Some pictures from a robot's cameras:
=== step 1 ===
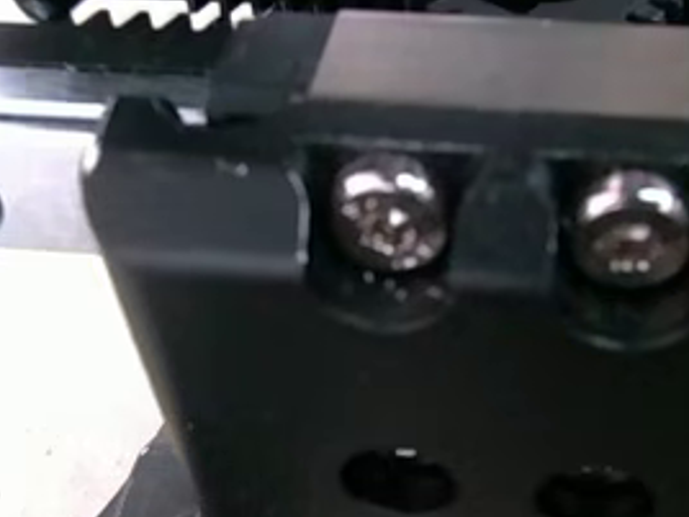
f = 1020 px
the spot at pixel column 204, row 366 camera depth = 5 cm
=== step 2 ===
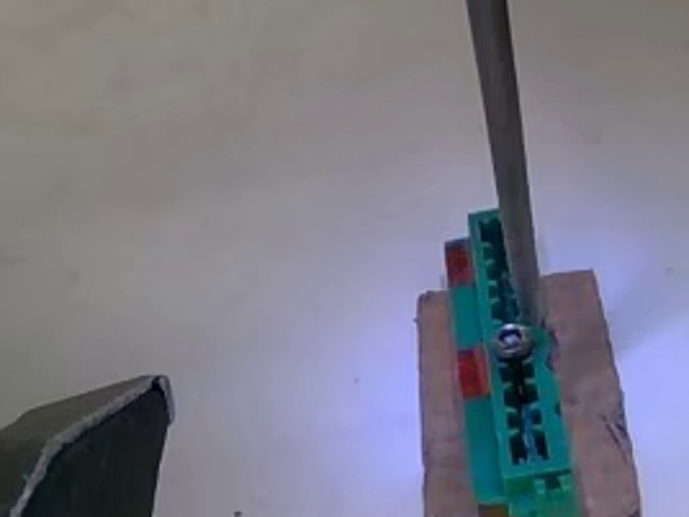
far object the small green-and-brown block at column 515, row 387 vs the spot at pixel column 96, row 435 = the small green-and-brown block at column 515, row 387
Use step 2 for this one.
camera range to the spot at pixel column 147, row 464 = 10 cm
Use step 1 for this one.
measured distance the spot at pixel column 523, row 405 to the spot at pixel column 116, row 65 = 3 cm
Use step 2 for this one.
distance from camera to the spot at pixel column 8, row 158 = 19 cm
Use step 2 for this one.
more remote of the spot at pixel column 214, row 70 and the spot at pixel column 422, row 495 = the spot at pixel column 214, row 70
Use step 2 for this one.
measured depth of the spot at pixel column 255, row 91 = 19 cm
